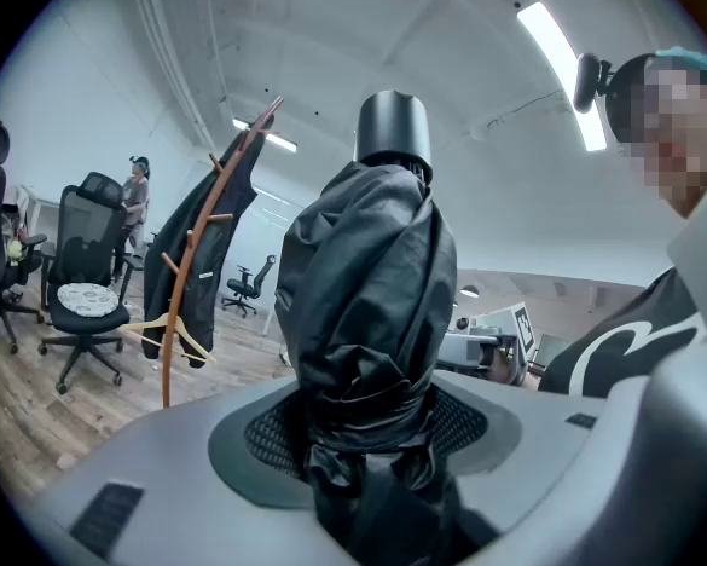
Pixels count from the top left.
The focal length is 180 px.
What's the depth of the point at (316,301) in this frame?
Options: 76 mm | 126 mm | 207 mm | 341 mm
76 mm
How far apart, point to point, are the point at (453,261) and the point at (531,263)?
Options: 4770 mm | 3346 mm
3346 mm
From the camera's point of view, is the point at (500,379) or the point at (326,160) farther away?
Options: the point at (500,379) | the point at (326,160)
the point at (326,160)
dist the point at (390,182) to the point at (326,160)?
Options: 26369 mm | 14123 mm | 7564 mm | 4051 mm
4051 mm
I want the one farther from the camera, the point at (531,263) or the point at (390,182).
Options: the point at (390,182) | the point at (531,263)
the point at (531,263)
How far away from the viewer does the point at (410,132) sit?
Options: 94 mm | 173 mm
94 mm
How far away from the viewer does the point at (453,261) sit?
Options: 173 mm | 373 mm | 80 mm | 37 mm
80 mm
Determine the distance from the point at (500,379) to the point at (410,132).
Options: 182 mm | 262 mm | 378 mm | 546 mm
262 mm
